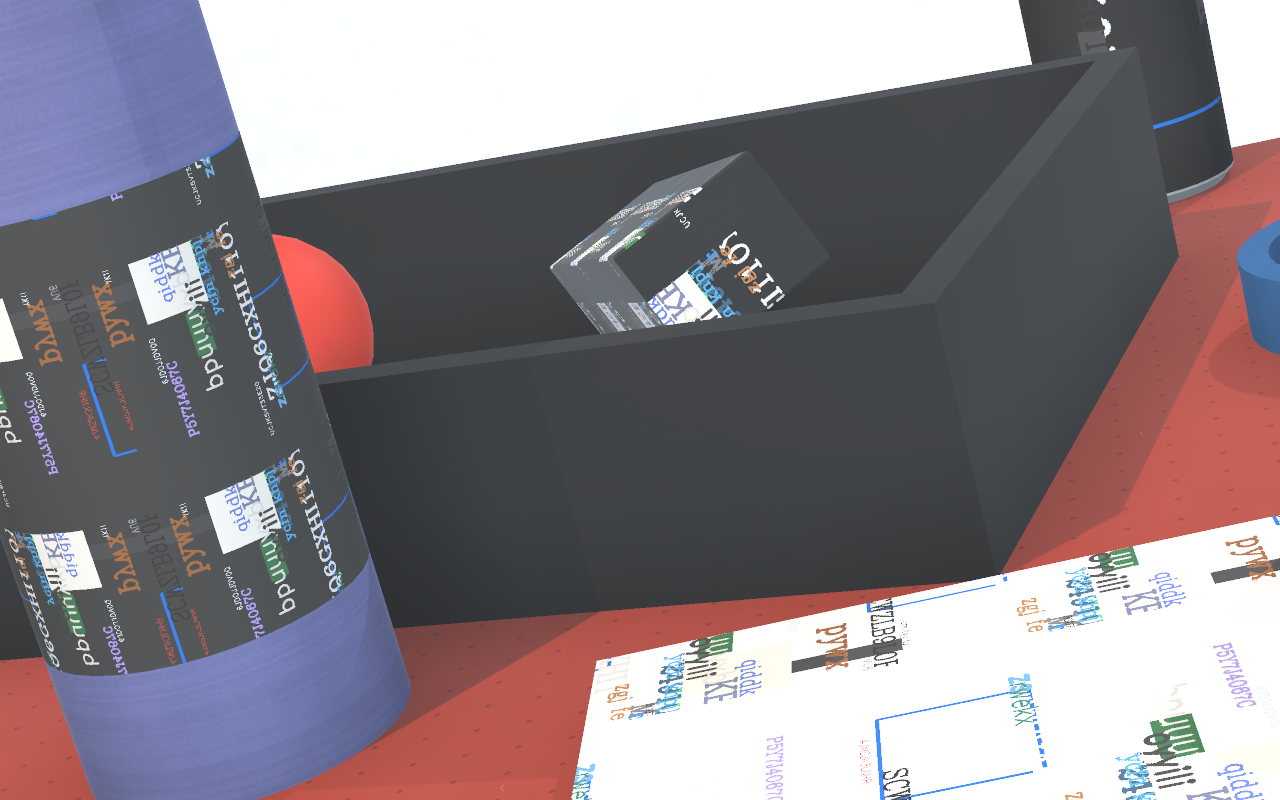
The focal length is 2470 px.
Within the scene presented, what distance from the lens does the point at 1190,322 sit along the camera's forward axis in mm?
782

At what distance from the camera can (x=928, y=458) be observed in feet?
2.046

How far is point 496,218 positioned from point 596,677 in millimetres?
357

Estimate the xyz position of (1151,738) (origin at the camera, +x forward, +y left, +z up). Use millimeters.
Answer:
(502, -104, -69)

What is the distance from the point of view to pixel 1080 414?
71.6cm

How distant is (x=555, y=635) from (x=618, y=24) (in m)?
2.958

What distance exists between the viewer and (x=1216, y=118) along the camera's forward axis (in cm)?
91.8

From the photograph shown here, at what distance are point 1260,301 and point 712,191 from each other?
0.171 meters

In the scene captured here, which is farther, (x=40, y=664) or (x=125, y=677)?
(x=40, y=664)

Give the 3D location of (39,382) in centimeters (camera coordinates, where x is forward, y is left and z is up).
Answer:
(58.5, 14.2, 0.4)

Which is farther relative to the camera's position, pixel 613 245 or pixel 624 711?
pixel 613 245

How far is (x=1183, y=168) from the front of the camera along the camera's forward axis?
0.911m

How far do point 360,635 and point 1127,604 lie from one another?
195 mm

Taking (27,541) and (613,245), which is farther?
(613,245)

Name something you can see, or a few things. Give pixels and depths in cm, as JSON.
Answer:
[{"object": "box", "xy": [692, 251], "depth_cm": 69.2}]

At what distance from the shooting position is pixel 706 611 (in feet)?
2.159

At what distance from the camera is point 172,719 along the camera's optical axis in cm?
61.0

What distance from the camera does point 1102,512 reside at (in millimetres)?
653
